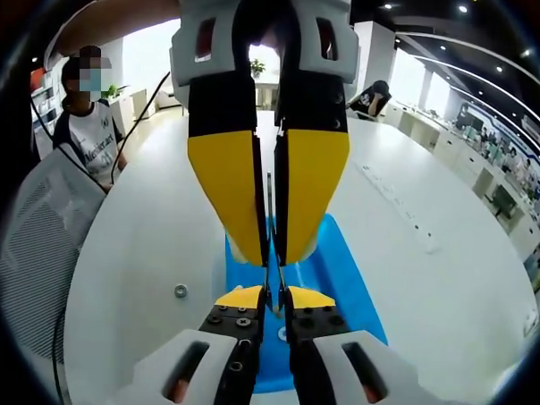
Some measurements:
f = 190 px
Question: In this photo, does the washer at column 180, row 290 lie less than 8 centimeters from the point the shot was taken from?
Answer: No

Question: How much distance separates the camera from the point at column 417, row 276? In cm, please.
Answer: It's roughly 19.9 centimeters from the lens.

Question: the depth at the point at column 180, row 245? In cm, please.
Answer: Around 22.7 centimeters.

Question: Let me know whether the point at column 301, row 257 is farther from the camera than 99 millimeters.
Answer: No

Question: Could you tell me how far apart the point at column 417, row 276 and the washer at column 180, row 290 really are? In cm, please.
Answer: Estimated: 31.8 centimeters.

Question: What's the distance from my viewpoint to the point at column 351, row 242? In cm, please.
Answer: Approximately 24.9 centimeters.

